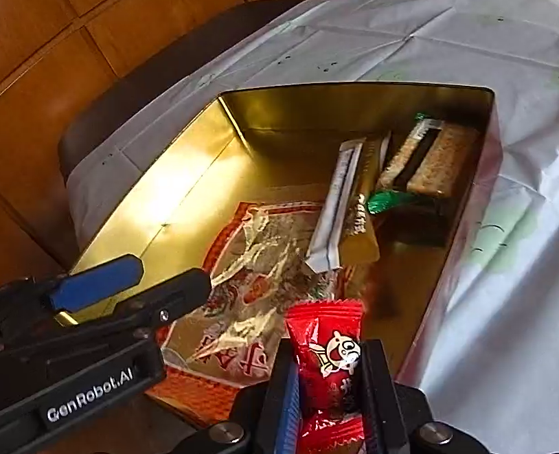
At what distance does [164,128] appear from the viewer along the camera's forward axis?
21.86 inches

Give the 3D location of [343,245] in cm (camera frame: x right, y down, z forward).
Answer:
(3.5, 1.0, 23.0)

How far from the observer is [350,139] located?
367 millimetres

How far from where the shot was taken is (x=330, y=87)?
0.349 meters

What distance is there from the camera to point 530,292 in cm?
21.3

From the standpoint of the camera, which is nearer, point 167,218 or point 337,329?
point 337,329

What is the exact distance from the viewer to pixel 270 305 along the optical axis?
25.4 cm

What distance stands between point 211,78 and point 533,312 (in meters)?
0.544

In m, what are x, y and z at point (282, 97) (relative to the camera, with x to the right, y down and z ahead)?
(0.001, -0.122, 0.386)

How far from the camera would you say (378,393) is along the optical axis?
0.092 meters

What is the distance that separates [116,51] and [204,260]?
2.468 ft

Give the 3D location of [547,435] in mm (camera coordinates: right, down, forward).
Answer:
(128, 103, 157)

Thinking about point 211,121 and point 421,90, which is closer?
point 421,90

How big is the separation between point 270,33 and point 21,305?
58.1 cm

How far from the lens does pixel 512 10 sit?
16.63 inches

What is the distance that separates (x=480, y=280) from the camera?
23.1 centimetres

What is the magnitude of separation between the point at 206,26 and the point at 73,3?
312 mm

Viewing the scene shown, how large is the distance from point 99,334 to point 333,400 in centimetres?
8.7

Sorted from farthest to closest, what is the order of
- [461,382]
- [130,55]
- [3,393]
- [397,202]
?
[130,55]
[397,202]
[461,382]
[3,393]

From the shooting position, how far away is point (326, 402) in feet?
0.365

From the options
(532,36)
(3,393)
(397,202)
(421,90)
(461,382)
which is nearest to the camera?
(3,393)

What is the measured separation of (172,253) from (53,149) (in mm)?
694

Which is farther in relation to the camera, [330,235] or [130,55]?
[130,55]
